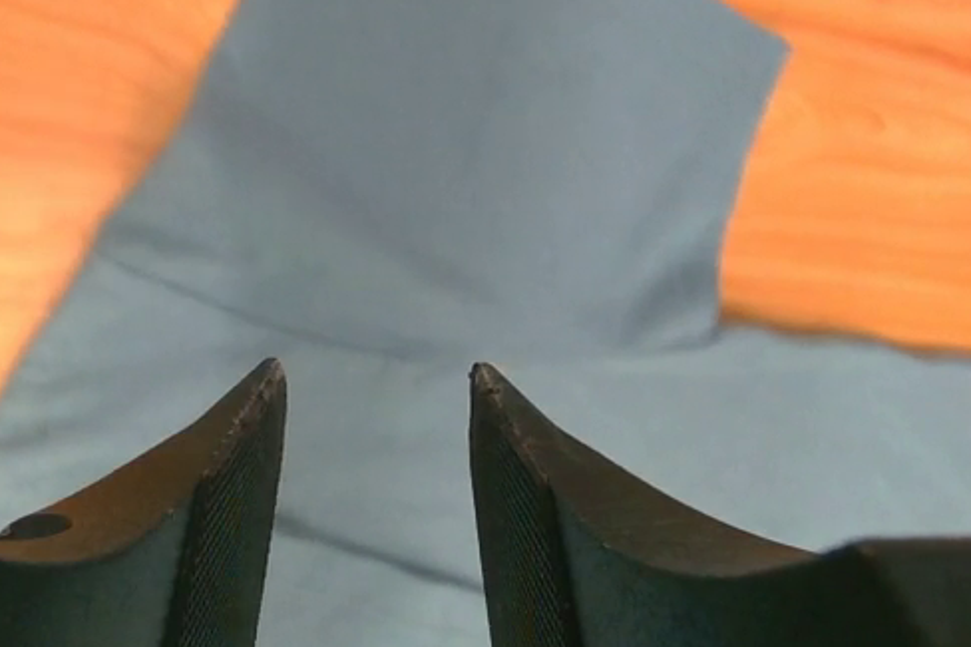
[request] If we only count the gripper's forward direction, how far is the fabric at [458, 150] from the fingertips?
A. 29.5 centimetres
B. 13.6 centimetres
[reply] B
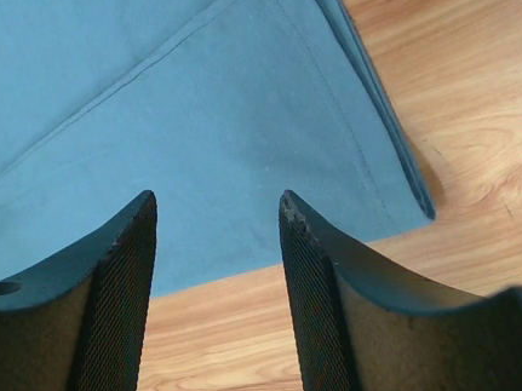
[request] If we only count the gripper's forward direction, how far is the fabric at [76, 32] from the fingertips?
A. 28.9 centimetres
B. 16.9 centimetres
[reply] B
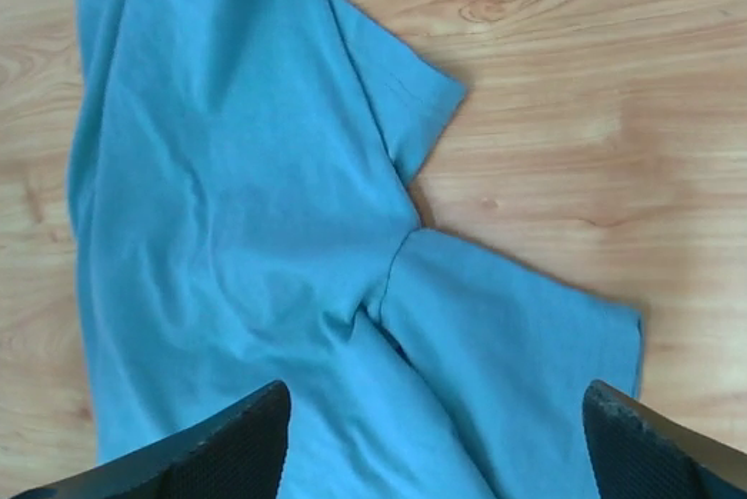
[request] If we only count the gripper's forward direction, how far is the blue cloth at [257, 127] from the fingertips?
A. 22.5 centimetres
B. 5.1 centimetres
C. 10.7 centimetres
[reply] A
